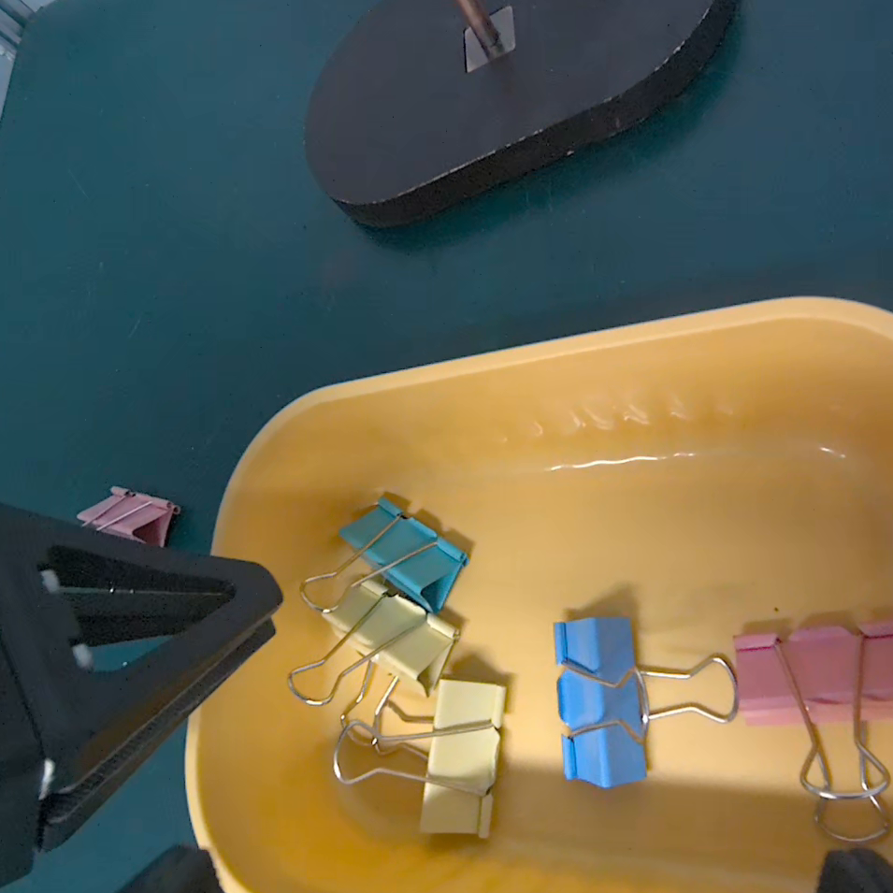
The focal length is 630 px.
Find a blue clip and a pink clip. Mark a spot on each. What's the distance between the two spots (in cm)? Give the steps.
Blue clip: pixel (402, 548), depth ≈ 26.6 cm
Pink clip: pixel (140, 516), depth ≈ 34.9 cm
Offset across the image ≈ 15.9 cm
Depth offset = 34.9 - 26.6 = 8.3 cm
Distance = √(offset across the image² + depth offset²) = √(15.9² + 8.3²) = 17.9 cm
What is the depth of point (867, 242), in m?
0.232
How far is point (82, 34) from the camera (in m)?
0.529
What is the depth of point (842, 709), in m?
0.187
